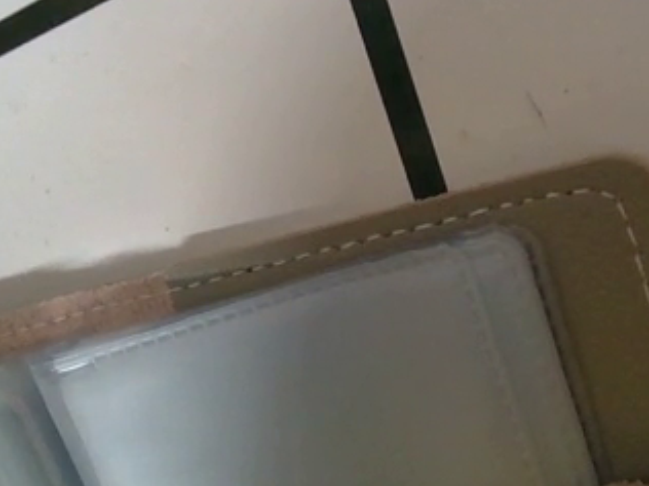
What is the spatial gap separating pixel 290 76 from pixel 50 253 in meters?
0.045

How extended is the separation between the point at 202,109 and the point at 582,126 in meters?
0.044

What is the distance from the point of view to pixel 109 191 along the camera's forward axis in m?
0.106

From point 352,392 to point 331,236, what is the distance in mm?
18

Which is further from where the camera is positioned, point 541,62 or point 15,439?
point 15,439

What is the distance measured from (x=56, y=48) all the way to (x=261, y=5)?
0.030 metres

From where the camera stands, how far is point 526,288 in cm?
8.0

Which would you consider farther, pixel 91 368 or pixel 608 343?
pixel 91 368

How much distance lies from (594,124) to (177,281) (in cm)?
5.4

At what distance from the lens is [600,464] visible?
0.082 meters

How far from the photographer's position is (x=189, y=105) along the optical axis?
3.83 inches

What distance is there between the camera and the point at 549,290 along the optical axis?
0.265 feet

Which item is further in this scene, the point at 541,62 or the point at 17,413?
the point at 17,413

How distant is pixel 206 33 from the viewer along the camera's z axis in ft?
0.308

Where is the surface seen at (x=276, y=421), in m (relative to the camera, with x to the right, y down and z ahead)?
(-0.006, 0.021, 0.093)

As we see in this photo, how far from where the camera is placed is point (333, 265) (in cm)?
9.0

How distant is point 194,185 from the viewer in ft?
0.327

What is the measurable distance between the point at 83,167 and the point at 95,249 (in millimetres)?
11

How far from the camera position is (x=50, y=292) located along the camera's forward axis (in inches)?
4.53

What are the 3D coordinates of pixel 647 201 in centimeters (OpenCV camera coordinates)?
(3.1, -0.4, 7.6)

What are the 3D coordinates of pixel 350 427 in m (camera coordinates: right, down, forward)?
(0.003, 0.021, 0.090)
